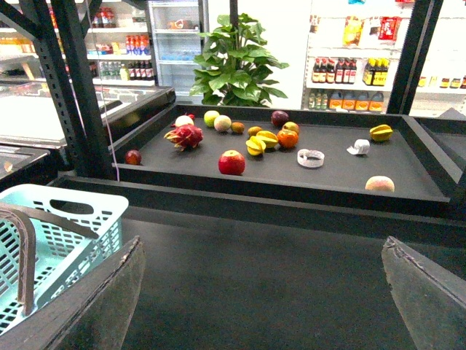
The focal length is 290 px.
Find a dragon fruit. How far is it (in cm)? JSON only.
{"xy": [186, 135], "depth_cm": 118.4}
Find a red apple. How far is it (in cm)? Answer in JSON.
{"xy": [231, 163], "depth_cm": 99.4}
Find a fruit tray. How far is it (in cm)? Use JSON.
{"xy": [410, 158], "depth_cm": 109.2}
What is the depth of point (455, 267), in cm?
64.2
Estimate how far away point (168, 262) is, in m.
0.686
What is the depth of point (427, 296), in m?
0.077
